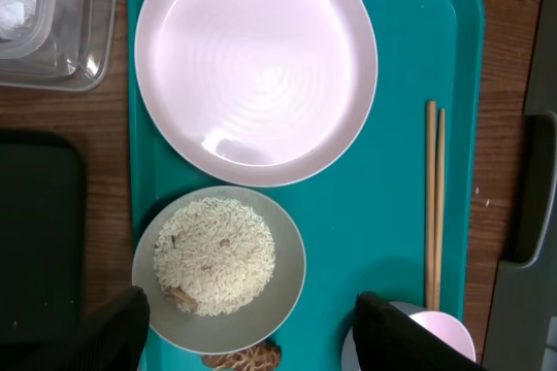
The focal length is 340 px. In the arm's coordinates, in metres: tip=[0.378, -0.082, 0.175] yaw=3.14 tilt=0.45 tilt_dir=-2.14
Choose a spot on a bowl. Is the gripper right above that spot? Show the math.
Bowl: at (257, 68)
Spot straight below the gripper: (197, 215)
Gap right in the image ≈ 0.050 m
Gap up in the image ≈ 0.115 m
Image right, in the arm's axes = (cos(yaw), sin(yaw)) = (cos(3.14), sin(3.14)) = (-1.000, 0.002)
Image up, in the arm's axes = (-sin(yaw), cos(yaw)) = (-0.002, -1.000)
Move = gap right × image right + gap up × image up = 0.050 × (-1.000, 0.002) + 0.115 × (-0.002, -1.000) = (-0.050, -0.115) m
Target = tip + move = (0.378, -0.082) + (-0.050, -0.115) = (0.328, -0.197) m
Length of the move = √((-0.050)² + (-0.115)²) = 0.125 m
Lined up (within 0.02 m)? 0.125 ≥ 0.02, so no
